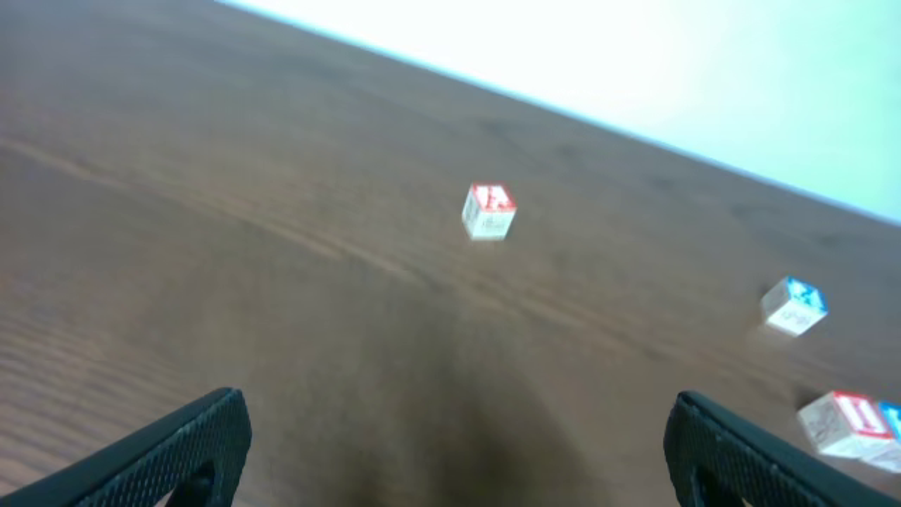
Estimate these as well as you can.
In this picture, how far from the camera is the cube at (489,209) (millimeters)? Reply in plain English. The z-distance from the camera to the cube at (489,209) is 343 mm.
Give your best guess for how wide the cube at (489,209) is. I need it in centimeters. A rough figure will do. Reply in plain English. The physical width of the cube at (489,209) comes out to 4 cm.
